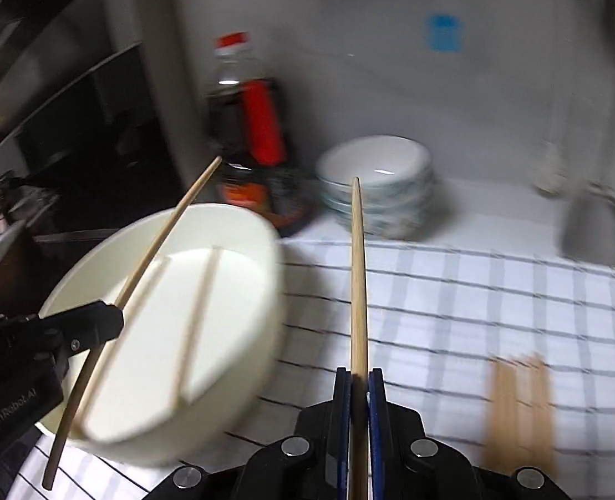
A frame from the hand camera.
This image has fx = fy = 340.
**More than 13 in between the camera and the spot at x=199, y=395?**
no

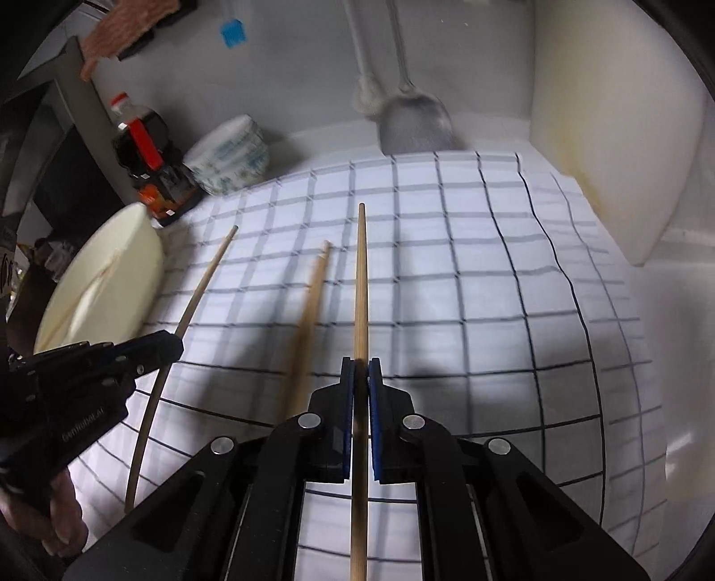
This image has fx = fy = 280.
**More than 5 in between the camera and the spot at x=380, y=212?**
yes

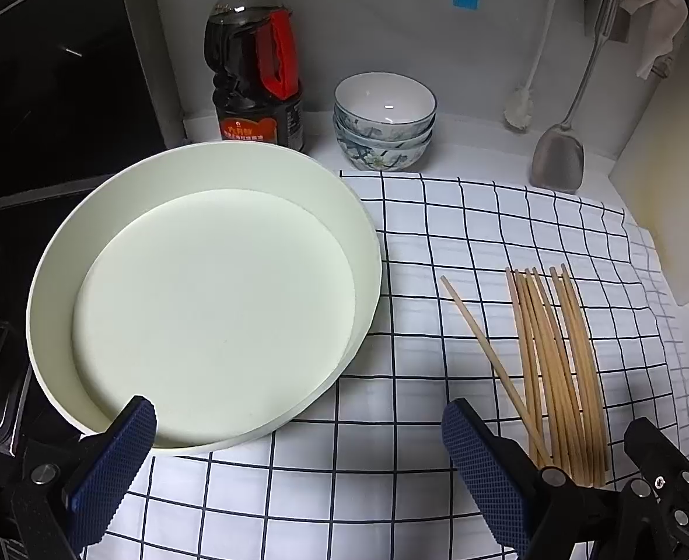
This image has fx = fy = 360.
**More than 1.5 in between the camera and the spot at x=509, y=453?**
yes

